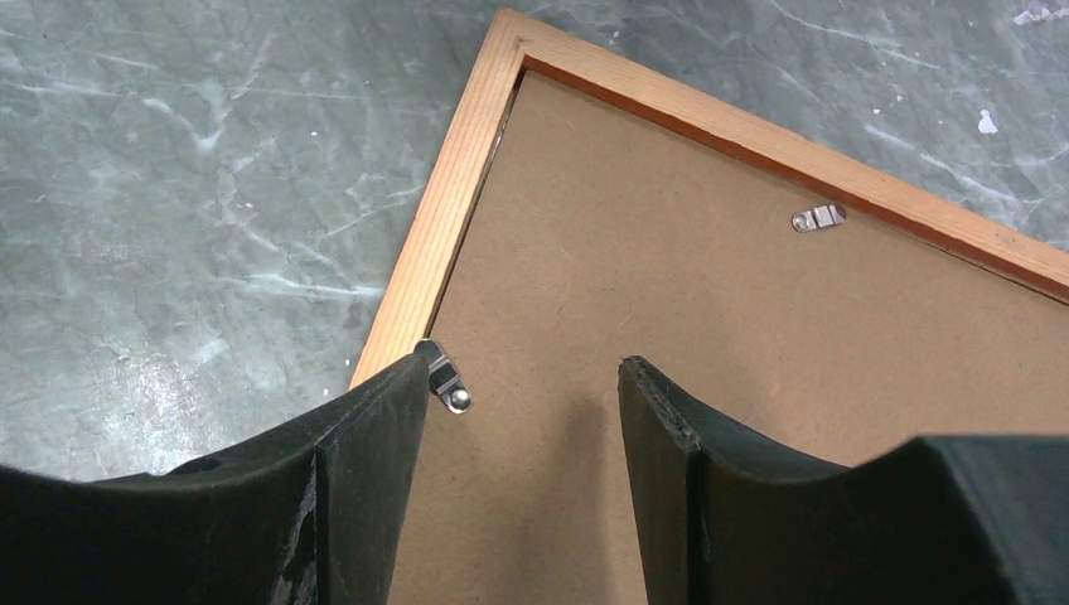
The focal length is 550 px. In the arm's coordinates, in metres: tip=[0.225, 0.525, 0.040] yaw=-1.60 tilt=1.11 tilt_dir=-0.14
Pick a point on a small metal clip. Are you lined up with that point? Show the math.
Small metal clip: pixel (446, 385)
Spot straight below the gripper: (514, 374)
Error right in the picture ≈ -0.020 m
Error up in the picture ≈ -0.004 m
Picture right, in the arm's axes = (cos(yaw), sin(yaw)) = (cos(-1.60), sin(-1.60)) = (-0.029, -1.000)
Picture up, in the arm's axes = (-sin(yaw), cos(yaw)) = (1.000, -0.029)
Move = error right · picture right + error up · picture up = -0.020 · (-0.029, -1.000) + (-0.004) · (1.000, -0.029) = (-0.003, 0.020) m
Goal = tip + move = (0.225, 0.525) + (-0.003, 0.020) = (0.222, 0.545) m
Length of the move = √((-0.003)² + 0.020²) = 0.02022 m
Lined up (within 0.02 m)? 0.02022 ≥ 0.02, so no
